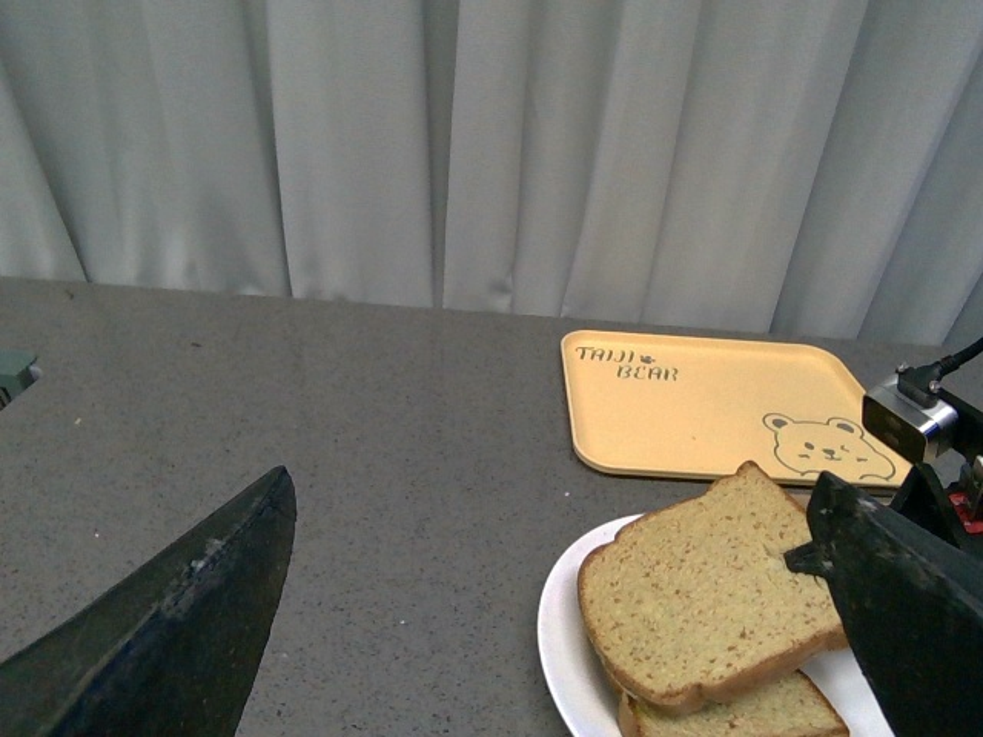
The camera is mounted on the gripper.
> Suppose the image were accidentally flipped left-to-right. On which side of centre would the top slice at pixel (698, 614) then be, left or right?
Left
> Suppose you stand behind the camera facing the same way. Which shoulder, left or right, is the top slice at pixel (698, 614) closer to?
Right
